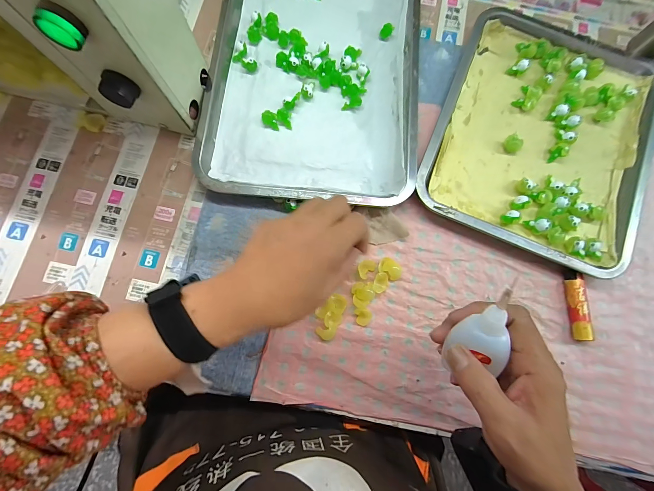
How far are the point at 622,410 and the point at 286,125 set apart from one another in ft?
1.65

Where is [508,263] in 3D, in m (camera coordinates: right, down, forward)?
(0.221, 0.022, 0.345)

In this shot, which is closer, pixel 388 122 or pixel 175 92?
pixel 175 92

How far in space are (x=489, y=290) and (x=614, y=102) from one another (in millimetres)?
303

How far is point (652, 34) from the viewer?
0.38 metres

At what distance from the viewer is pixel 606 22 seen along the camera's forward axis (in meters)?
0.41

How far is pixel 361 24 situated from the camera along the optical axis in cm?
39.5

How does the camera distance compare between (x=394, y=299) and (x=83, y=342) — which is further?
(x=394, y=299)

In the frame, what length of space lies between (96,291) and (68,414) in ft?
0.66

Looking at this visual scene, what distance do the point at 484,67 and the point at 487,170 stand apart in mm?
152

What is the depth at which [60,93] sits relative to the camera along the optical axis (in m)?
0.35

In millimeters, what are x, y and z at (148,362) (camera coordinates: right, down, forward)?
(-119, 78, 189)

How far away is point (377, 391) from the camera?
0.32 metres

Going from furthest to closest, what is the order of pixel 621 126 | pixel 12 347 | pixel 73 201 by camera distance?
1. pixel 621 126
2. pixel 73 201
3. pixel 12 347

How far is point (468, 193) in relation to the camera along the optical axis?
0.36 m

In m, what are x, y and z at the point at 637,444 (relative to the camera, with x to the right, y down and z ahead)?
(0.336, 0.215, 0.306)

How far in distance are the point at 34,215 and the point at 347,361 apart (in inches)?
15.94

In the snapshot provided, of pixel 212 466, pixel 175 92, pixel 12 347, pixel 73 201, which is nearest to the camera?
pixel 12 347

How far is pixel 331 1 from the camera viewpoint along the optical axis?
1.320 feet

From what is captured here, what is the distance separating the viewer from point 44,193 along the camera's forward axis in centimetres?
34.1

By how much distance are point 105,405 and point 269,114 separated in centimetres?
32.4

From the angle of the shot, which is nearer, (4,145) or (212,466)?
(212,466)

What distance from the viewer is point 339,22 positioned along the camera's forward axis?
1.303ft
